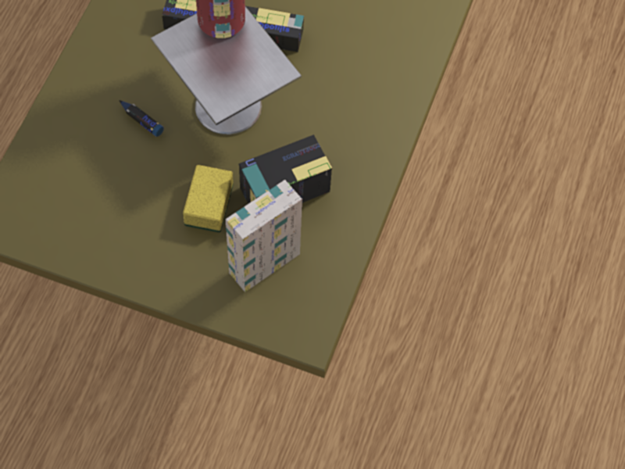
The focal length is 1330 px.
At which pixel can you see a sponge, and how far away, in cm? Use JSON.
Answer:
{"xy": [208, 198], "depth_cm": 194.6}

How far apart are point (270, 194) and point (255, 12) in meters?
0.421

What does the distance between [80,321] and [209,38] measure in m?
1.098

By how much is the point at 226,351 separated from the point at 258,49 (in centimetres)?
105.3

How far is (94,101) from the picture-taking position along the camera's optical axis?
6.774 ft

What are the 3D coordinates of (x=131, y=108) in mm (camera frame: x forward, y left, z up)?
(2039, 277, 193)

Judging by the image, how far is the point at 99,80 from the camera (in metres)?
2.082

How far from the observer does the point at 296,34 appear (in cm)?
208.5

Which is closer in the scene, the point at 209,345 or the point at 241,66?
the point at 241,66

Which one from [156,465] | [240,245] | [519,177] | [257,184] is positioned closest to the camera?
[240,245]

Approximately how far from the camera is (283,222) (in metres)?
1.822

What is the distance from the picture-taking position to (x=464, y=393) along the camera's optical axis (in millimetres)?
2828

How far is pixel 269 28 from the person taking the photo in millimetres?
2088

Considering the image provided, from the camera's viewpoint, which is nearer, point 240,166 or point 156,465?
point 240,166

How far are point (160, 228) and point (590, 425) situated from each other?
4.050ft

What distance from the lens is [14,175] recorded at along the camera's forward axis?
78.78 inches

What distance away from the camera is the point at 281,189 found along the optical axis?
1808mm

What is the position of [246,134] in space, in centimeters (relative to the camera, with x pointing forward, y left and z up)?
(204.4, 10.1, 15.3)
